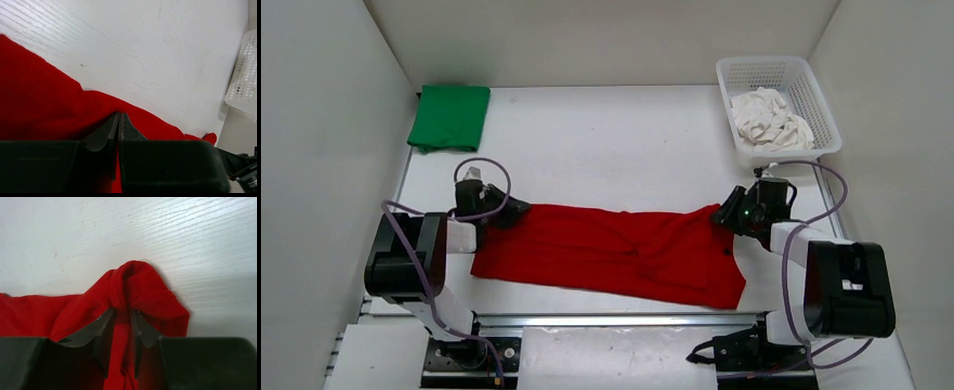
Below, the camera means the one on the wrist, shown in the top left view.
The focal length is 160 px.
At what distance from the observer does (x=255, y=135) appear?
66.4 cm

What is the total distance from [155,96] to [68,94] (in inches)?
5.04

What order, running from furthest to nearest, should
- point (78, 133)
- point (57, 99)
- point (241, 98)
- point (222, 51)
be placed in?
1. point (241, 98)
2. point (222, 51)
3. point (78, 133)
4. point (57, 99)

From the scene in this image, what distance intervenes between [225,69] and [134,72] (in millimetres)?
442

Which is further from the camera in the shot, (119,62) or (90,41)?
(119,62)

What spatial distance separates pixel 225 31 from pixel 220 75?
0.12 meters

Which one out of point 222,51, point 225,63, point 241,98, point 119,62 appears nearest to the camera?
point 119,62

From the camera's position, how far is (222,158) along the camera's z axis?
0.46 metres

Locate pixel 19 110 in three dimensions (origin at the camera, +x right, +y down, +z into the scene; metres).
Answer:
(-0.058, 0.007, 0.086)

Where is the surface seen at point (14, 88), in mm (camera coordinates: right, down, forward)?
(-59, -5, 82)

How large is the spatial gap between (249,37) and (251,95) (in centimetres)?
21.2

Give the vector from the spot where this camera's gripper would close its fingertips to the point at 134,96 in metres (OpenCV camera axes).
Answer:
(0.015, -0.018, 0.024)

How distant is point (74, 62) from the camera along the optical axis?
11.3 cm

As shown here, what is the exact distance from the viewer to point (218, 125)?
62.1 cm

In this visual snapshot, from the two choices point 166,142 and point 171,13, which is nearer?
point 166,142

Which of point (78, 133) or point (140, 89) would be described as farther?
point (140, 89)

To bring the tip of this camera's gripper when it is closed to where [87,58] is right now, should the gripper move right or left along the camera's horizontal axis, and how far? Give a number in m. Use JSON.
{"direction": "left", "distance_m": 0.024}

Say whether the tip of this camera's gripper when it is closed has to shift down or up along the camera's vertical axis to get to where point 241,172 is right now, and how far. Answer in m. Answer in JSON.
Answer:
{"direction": "down", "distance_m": 0.194}

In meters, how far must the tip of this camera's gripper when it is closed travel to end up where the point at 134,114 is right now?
0.02

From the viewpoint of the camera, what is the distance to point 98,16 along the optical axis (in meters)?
0.12

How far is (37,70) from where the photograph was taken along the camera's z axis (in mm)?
89

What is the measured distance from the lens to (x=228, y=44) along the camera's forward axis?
43.3cm

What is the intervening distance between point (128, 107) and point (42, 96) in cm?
8.5

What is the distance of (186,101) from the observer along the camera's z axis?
29.8 centimetres

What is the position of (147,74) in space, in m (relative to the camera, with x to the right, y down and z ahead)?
(0.026, -0.028, 0.183)

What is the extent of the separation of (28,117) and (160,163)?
8.6 cm

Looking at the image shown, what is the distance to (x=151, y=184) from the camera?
0.095 ft
